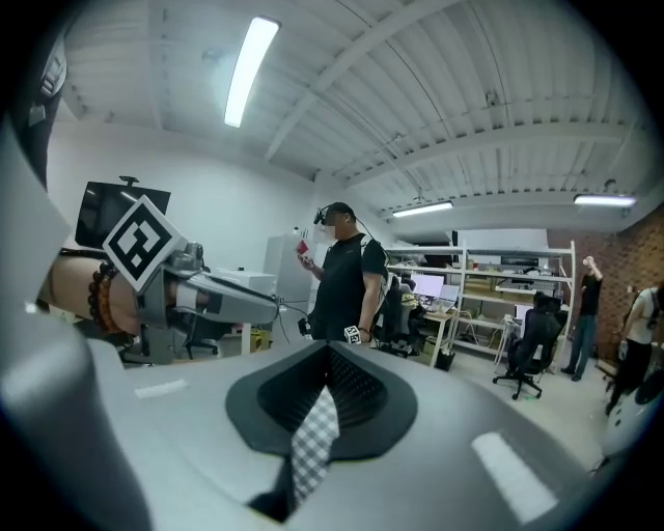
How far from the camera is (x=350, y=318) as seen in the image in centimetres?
105.9

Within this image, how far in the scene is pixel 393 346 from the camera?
1.941 meters

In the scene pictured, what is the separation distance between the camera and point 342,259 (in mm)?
1160

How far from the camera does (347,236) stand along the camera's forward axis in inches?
49.96

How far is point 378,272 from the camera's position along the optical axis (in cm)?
100.4

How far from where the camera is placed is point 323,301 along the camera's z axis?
1189mm

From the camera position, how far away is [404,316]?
1.810 meters

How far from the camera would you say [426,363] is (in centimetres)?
172.6

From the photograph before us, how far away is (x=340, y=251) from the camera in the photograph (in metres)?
1.232
